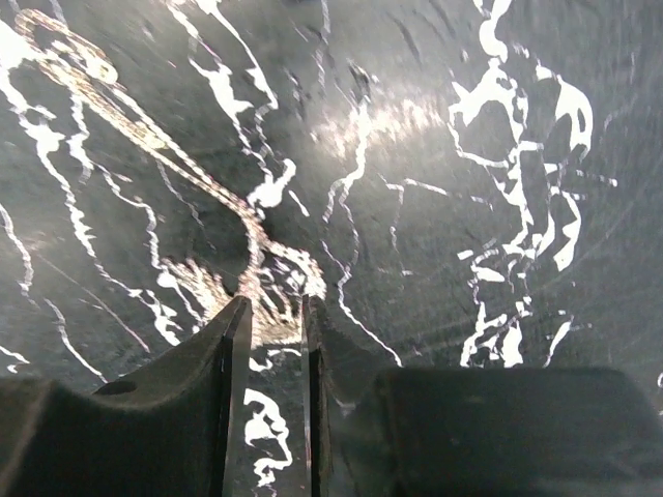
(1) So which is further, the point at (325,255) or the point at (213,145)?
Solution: point at (325,255)
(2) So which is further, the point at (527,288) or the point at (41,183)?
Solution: point at (527,288)
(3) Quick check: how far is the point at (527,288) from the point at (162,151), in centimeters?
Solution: 16.5
